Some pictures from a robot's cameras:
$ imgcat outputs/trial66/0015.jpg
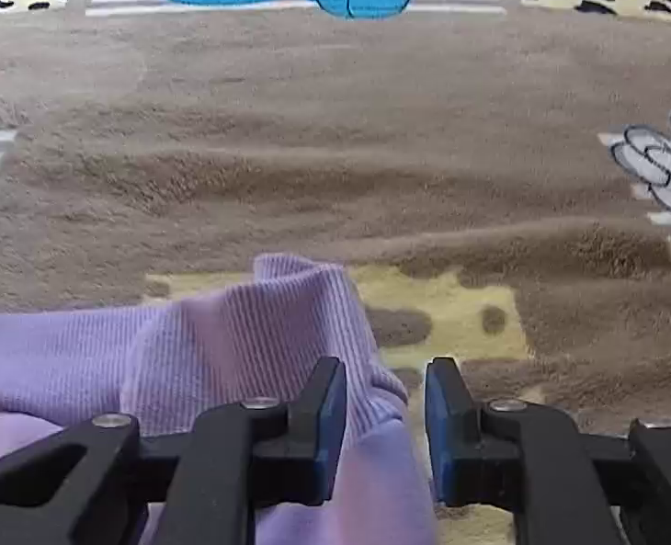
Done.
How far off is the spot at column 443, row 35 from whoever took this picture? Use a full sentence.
Measured from the camera, the spot at column 443, row 35 is 16.9 inches away.

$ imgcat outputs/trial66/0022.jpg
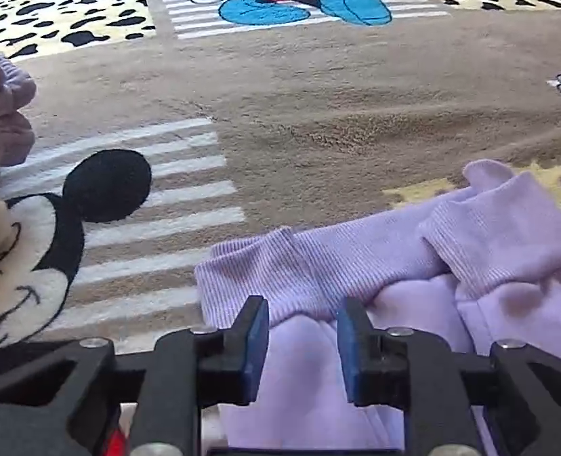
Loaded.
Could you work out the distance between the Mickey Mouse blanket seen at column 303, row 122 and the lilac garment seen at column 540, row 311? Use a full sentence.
The distance separating the Mickey Mouse blanket seen at column 303, row 122 and the lilac garment seen at column 540, row 311 is roughly 7.8 inches.

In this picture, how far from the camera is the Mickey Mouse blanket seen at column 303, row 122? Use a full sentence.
Seen from the camera, the Mickey Mouse blanket seen at column 303, row 122 lies at a depth of 13.1 inches.

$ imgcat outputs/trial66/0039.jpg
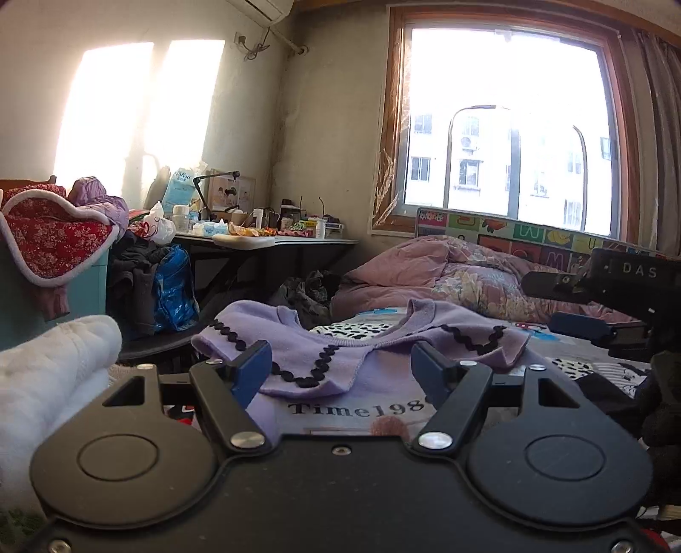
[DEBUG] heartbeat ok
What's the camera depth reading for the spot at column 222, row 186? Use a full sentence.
The spot at column 222, row 186 appears at a camera distance of 61.0 inches.

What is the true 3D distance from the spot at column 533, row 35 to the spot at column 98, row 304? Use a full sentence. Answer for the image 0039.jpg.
Taking depth into account, the spot at column 533, row 35 and the spot at column 98, row 304 are 100.0 inches apart.

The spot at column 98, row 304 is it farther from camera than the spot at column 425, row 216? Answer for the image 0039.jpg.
No.

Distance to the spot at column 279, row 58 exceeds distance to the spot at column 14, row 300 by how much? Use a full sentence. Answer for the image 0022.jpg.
Relative to the spot at column 14, row 300, the spot at column 279, row 58 is further back by 7.4 inches.

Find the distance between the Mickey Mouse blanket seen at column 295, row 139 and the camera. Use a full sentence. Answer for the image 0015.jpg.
In camera coordinates, the Mickey Mouse blanket seen at column 295, row 139 has a depth of 12.9 inches.

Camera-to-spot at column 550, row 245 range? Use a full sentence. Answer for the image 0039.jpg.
From where the picture was taken, the spot at column 550, row 245 is about 54.1 inches away.

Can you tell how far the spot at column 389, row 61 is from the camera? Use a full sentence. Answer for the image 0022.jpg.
The spot at column 389, row 61 has a depth from the camera of 16.2 inches.

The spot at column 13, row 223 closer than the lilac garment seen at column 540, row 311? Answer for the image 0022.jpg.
No.

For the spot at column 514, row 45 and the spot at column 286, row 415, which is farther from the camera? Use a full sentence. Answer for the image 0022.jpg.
From the camera's viewpoint, the farther of the spot at column 514, row 45 and the spot at column 286, row 415 is the spot at column 514, row 45.

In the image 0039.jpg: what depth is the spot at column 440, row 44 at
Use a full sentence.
The camera's distance to the spot at column 440, row 44 comes out to 61.6 inches.

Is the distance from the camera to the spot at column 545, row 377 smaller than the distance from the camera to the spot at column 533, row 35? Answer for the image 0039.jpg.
Yes.

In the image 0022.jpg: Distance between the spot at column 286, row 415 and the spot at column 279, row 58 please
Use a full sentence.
Measured point to point, the spot at column 286, row 415 and the spot at column 279, row 58 are 12.6 inches apart.

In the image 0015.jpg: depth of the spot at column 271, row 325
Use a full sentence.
Along the camera's viewing axis, the spot at column 271, row 325 is 7.9 inches out.

